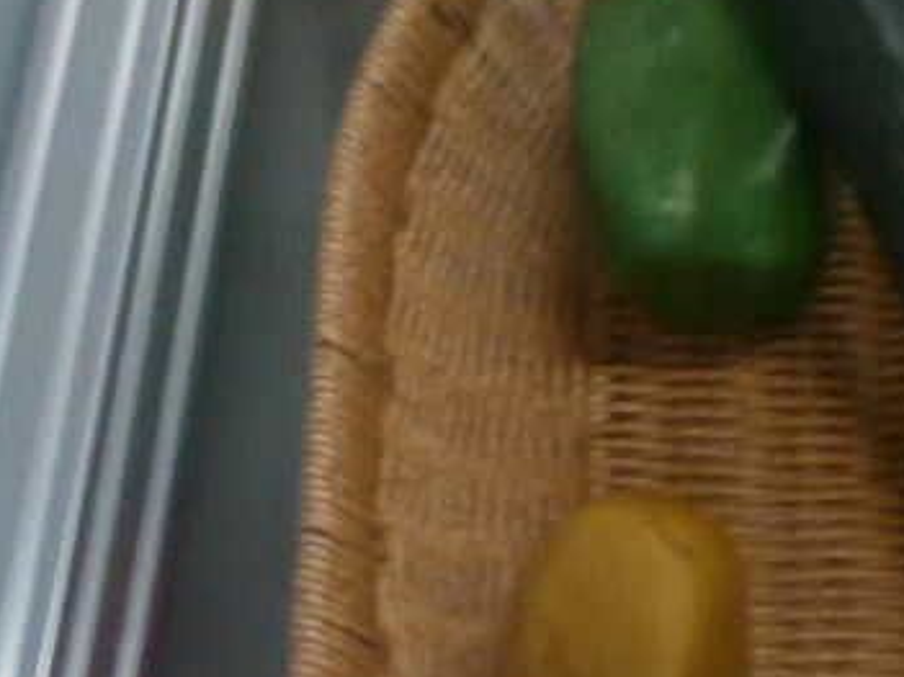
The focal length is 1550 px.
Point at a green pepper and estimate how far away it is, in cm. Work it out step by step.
Location: (696, 150)
Opposite edges: (585, 178), (800, 124)
Span in pixels = √((800 − 585)² + (178 − 124)²) = 222 px
Real span ≈ 5.2 cm
Distance = focal length × real span ÷ span in pixels = 1550 × 5.2 ÷ 222 = 36.3 cm
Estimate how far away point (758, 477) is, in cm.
39.7
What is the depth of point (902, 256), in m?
0.34
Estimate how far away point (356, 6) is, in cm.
69.8
